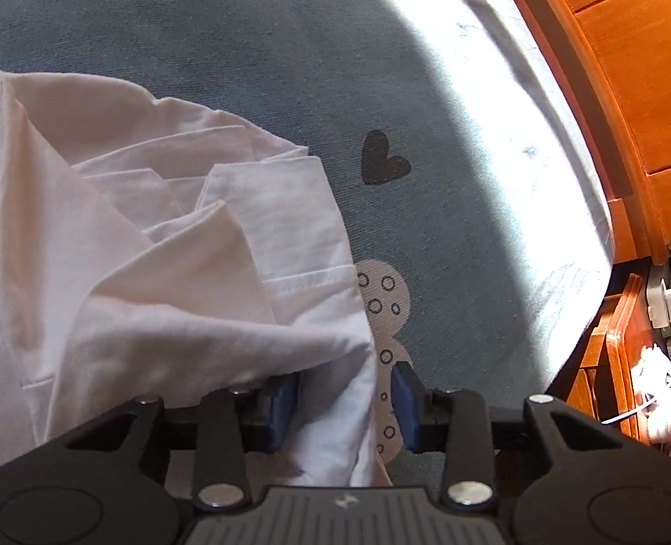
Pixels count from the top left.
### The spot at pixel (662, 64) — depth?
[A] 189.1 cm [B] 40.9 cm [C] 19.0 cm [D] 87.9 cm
[B]

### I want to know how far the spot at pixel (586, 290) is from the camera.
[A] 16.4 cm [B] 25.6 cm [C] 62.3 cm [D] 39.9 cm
[D]

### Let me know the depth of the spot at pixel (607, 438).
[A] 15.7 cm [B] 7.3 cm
[B]

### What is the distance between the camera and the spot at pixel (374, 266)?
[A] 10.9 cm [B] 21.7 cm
[B]

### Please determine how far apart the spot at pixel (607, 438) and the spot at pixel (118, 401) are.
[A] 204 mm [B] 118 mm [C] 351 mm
[B]

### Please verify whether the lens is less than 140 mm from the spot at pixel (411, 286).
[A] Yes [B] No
[B]

